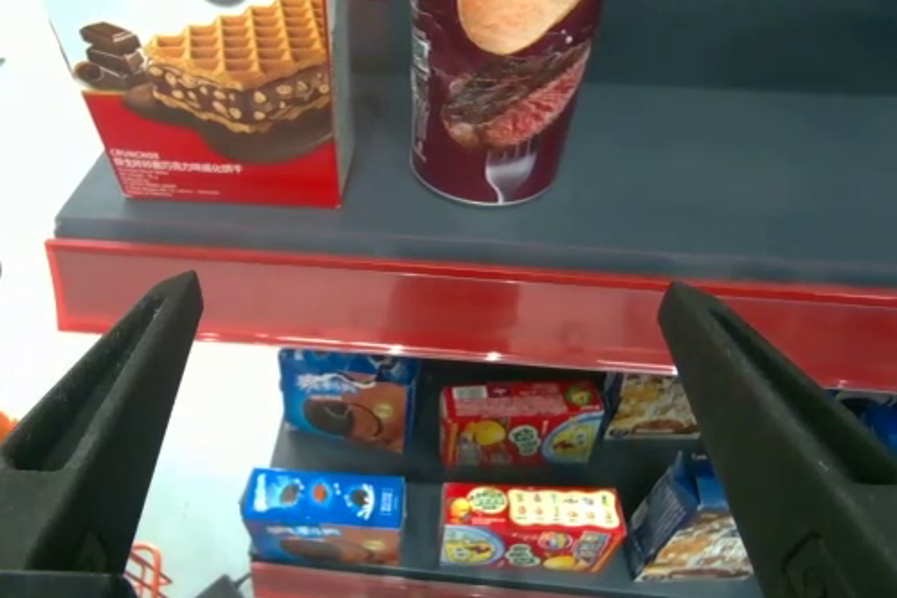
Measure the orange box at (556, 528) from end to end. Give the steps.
Physical span ≈ 14.3 cm
Endpoints: (444, 524), (626, 531)
Apparent span = √((626 - 444)² + (531 - 524)²) = 182 px
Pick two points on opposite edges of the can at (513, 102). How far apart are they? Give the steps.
Physical span ≈ 6.0 cm
Endpoints: (413, 102), (575, 102)
Apparent span = 575 - 413 = 162 px
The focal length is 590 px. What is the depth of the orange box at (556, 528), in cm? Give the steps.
Depth = focal length × physical span / apparent span = 590 × 14.3 / 182 = 46.4 cm
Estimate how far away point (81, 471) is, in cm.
7.8
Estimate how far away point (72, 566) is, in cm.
7.5
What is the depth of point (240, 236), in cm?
23.8
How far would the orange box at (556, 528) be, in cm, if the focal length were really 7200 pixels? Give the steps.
Depth = focal length × physical span / apparent span = 7200 × 14.3 / 182 = 565.7 cm
